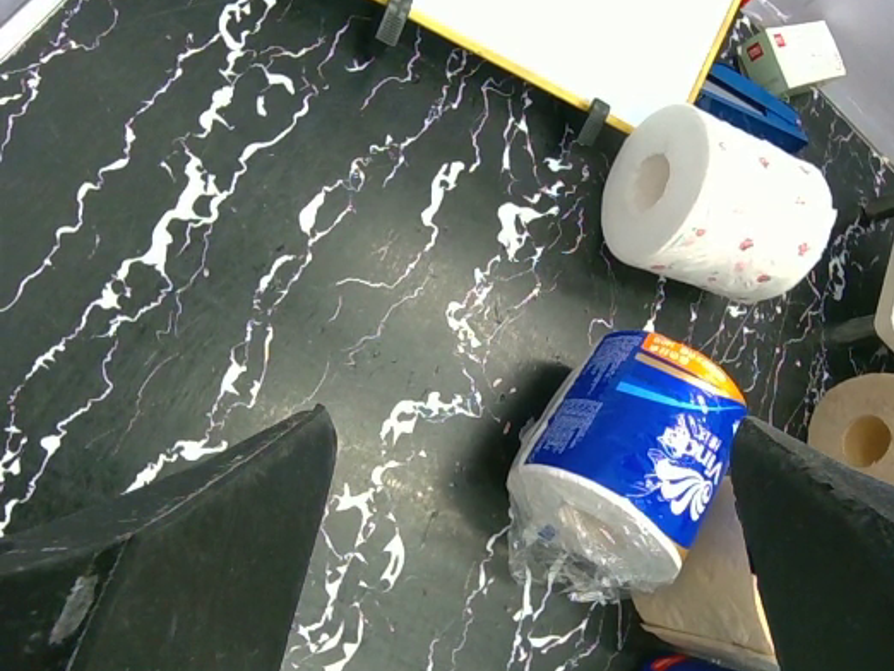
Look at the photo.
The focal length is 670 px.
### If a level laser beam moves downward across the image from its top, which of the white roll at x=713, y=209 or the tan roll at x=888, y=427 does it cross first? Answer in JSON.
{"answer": "the white roll"}

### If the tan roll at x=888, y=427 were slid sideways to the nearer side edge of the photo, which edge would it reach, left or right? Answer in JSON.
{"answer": "right"}

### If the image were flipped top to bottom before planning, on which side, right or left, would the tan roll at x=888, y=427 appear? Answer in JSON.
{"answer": "right"}

